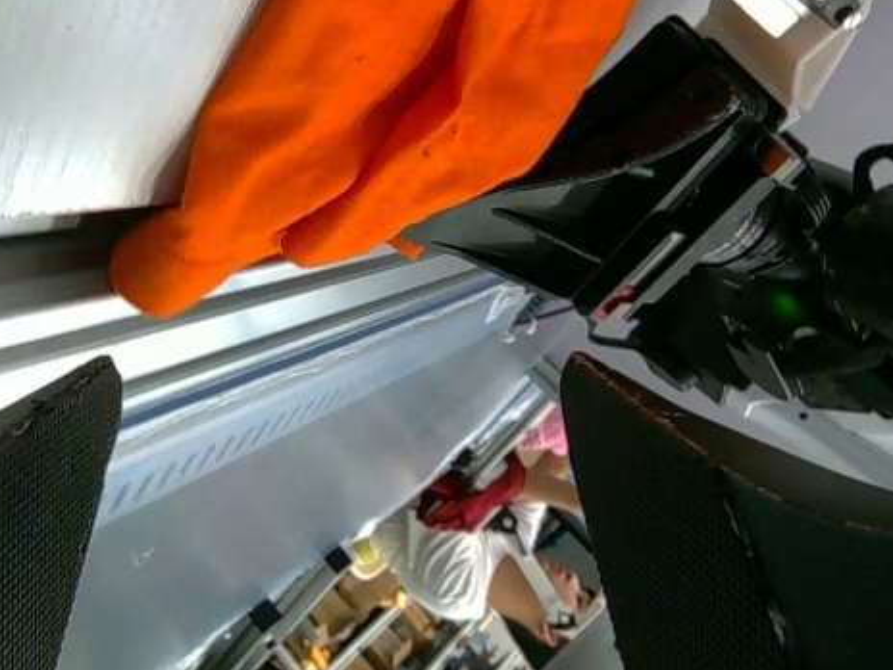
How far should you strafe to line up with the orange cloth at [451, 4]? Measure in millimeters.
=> right 31 millimeters
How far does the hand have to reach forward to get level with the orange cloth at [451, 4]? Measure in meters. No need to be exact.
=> 0.10 meters
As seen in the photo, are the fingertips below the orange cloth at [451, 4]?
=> yes
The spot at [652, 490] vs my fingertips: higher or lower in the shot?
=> lower
